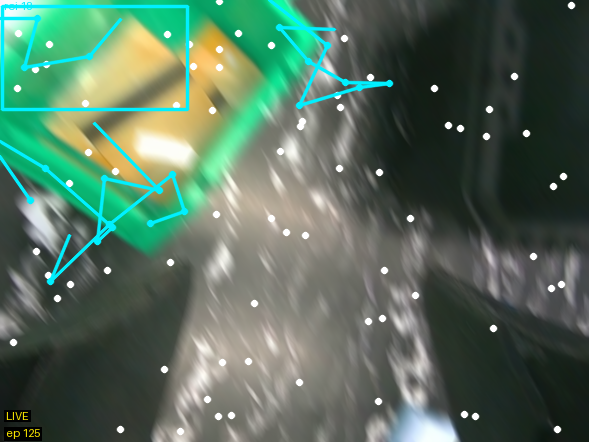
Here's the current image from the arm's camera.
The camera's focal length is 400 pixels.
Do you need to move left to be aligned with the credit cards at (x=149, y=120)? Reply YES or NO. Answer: YES
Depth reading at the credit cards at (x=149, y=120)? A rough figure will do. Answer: It's about 12 in away.
